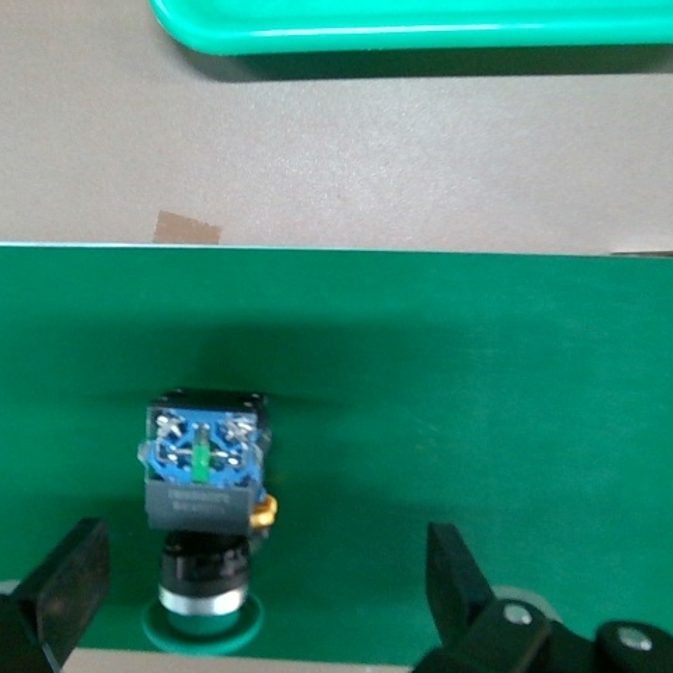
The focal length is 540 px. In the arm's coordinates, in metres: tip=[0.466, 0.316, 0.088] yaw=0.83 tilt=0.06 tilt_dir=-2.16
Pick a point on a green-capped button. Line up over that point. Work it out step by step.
Green-capped button: pixel (201, 506)
Going straight down, the gripper lands at: (276, 516)
Offset right in the image ≈ -0.020 m
Offset up in the image ≈ 0.013 m
Image right, in the arm's axes = (cos(yaw), sin(yaw)) = (cos(0.83), sin(0.83)) = (0.675, 0.738)
Image up, in the arm's axes = (-sin(yaw), cos(yaw)) = (-0.738, 0.675)
Move = offset right * image right + offset up * image up = -0.020 * (0.675, 0.738) + 0.013 * (-0.738, 0.675) = (-0.023, -0.006) m
New position = tip + move = (0.466, 0.316) + (-0.023, -0.006) = (0.443, 0.310) m
Length of the move = sqrt((-0.023)^2 + (-0.006)^2) = 0.024 m
Lined up to begin with (within 0.02 m)? 0.024 >= 0.02, so no
